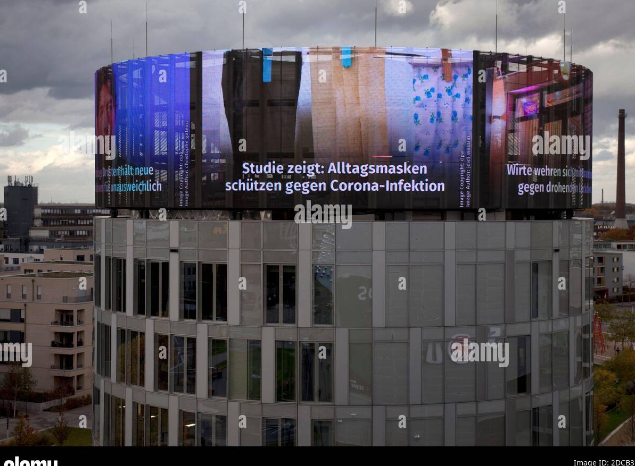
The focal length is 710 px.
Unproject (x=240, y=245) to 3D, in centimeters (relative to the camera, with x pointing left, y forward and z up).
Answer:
(334, 3102, -56)

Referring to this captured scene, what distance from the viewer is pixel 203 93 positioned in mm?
32634

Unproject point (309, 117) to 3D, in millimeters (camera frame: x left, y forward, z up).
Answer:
(354, 31647, 5153)

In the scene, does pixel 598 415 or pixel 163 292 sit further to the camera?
pixel 598 415

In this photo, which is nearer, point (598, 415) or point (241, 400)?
point (241, 400)

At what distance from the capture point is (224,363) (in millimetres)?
31293

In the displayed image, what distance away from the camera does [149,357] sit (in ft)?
109

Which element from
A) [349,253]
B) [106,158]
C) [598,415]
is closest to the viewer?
[349,253]

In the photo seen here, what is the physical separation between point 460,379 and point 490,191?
28.2ft

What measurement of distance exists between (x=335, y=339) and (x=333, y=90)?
1098cm

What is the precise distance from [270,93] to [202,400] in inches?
551

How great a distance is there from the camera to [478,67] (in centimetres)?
3230

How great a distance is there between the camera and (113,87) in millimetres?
36090

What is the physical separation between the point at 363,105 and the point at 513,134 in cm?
726

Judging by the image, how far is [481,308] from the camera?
3109 cm

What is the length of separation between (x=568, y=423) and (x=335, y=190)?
15.9 m

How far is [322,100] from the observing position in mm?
31681

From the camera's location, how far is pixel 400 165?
1240 inches

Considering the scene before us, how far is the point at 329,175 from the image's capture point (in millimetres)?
31366

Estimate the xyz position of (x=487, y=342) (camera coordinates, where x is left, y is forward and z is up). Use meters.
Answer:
(-7.46, 31.15, -4.84)

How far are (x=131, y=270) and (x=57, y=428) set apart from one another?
49141 millimetres

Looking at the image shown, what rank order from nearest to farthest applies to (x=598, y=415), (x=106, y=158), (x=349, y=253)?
(x=349, y=253), (x=106, y=158), (x=598, y=415)

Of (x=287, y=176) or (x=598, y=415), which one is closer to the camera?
(x=287, y=176)
